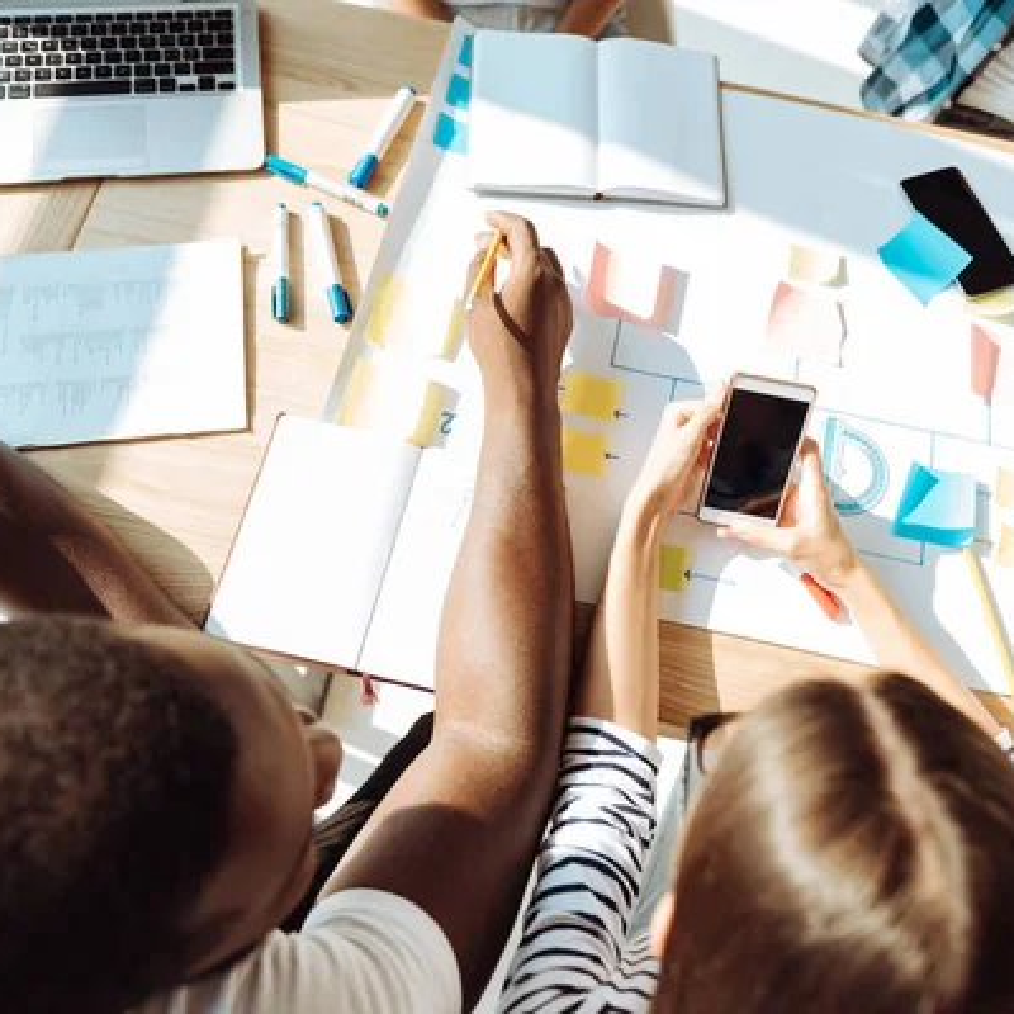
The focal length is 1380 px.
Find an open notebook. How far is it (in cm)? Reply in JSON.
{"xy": [596, 120], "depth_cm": 129.9}
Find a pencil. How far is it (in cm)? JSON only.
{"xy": [1000, 640], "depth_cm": 114.9}
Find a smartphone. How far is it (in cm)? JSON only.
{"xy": [756, 449], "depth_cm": 116.2}
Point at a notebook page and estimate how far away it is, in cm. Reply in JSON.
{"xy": [77, 343], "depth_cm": 118.3}
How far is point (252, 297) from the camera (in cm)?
121.6
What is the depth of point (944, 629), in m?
1.151
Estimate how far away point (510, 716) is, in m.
1.078
